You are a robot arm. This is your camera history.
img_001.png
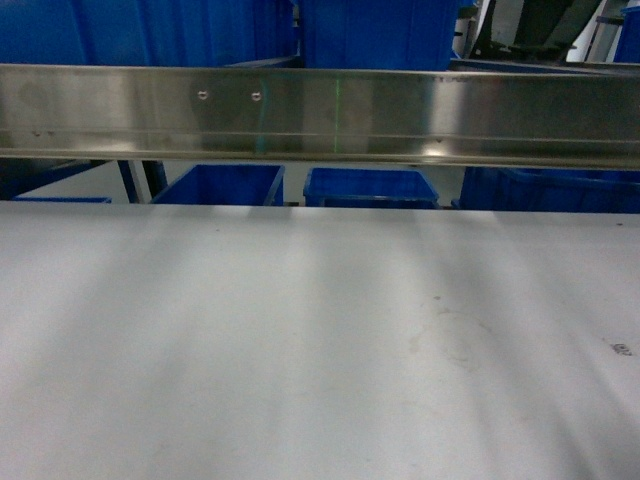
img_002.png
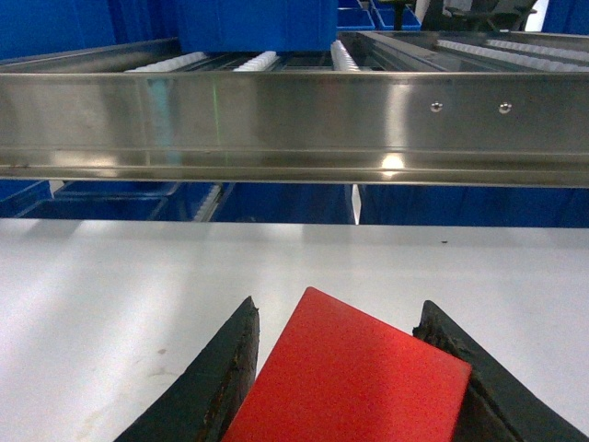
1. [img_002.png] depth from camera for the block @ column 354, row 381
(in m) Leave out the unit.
0.066
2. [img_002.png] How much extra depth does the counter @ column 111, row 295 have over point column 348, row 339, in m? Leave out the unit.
0.276
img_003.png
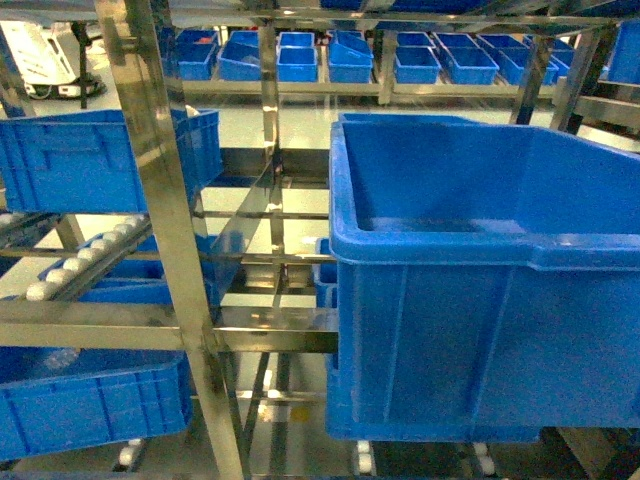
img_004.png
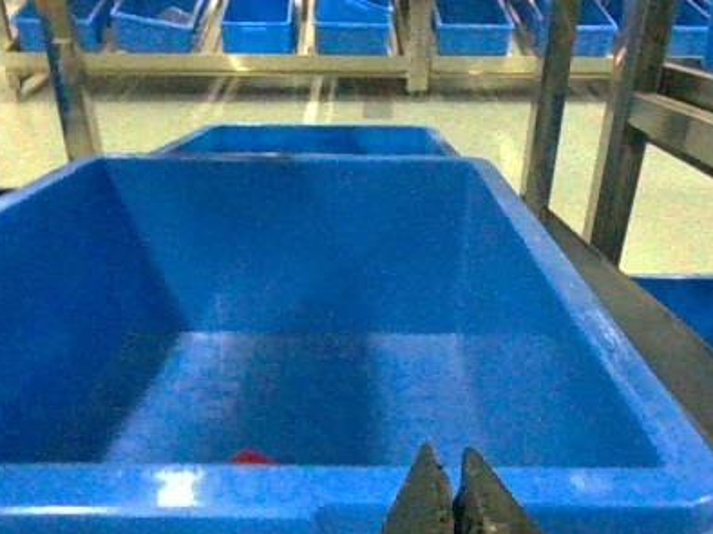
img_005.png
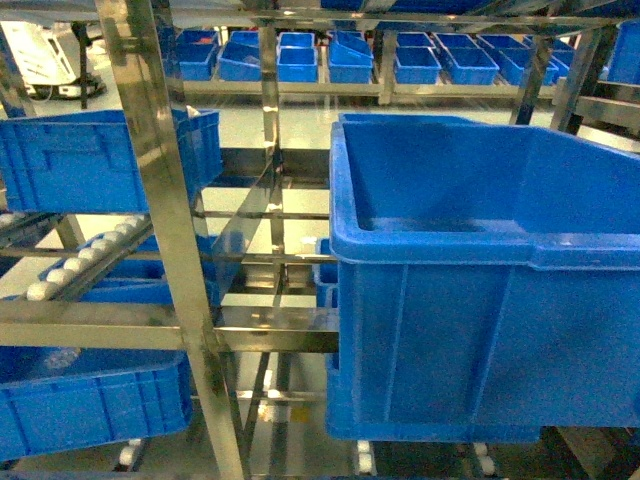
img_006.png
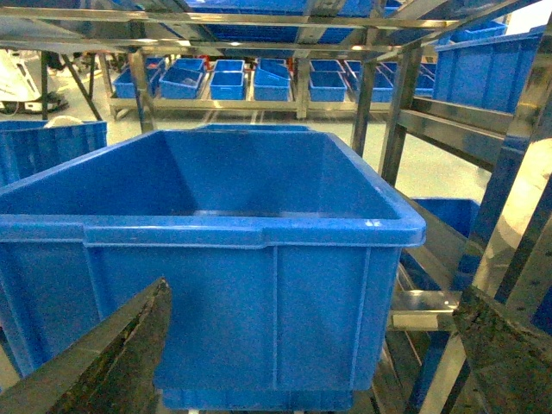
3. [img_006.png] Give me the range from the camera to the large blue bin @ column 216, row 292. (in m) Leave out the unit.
0.259
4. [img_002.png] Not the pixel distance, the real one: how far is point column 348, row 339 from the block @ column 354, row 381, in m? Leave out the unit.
0.009
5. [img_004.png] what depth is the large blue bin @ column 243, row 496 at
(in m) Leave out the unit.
0.187
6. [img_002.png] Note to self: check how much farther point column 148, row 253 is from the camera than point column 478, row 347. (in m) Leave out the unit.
0.316
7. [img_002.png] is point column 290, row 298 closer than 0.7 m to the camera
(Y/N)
Y
